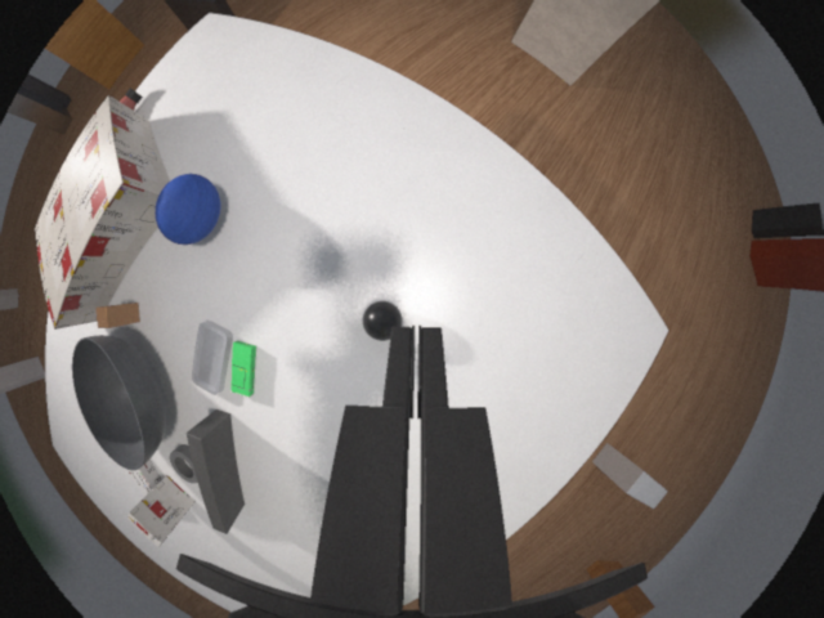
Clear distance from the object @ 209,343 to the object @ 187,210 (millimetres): 76 mm
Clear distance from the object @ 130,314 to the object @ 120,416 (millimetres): 7 mm
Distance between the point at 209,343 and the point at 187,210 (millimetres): 132 mm
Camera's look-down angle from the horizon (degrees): 83 degrees
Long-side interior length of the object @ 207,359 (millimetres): 63 mm
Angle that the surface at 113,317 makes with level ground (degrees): 88 degrees
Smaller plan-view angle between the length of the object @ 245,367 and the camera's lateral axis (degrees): 78 degrees
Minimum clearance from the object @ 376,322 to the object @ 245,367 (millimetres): 109 mm
